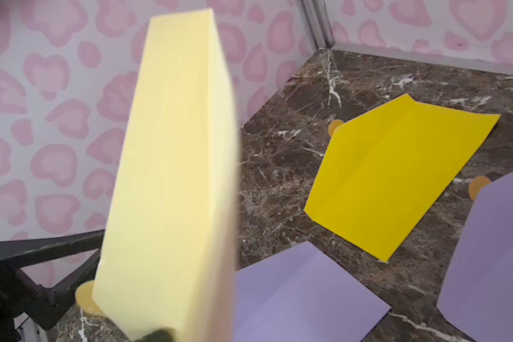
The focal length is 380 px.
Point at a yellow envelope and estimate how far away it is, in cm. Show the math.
Location: (398, 153)
Edge pixels: (333, 231), (433, 105)
Apparent size = √((433 - 333)² + (231 - 105)²) = 161 px
True size ≈ 21.2 cm
Distance = focal length · true size / apparent size = 380 · 21.2 / 161 = 50.0 cm
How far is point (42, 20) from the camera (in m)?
0.53
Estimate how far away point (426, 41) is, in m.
0.58
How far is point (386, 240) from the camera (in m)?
0.43
